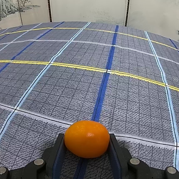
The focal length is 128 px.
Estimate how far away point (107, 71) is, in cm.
20.0
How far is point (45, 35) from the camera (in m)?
0.33
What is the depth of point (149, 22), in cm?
54.4
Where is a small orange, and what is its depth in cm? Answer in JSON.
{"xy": [87, 139], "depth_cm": 9.7}
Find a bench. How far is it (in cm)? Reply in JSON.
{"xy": [128, 97], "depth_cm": 16.5}
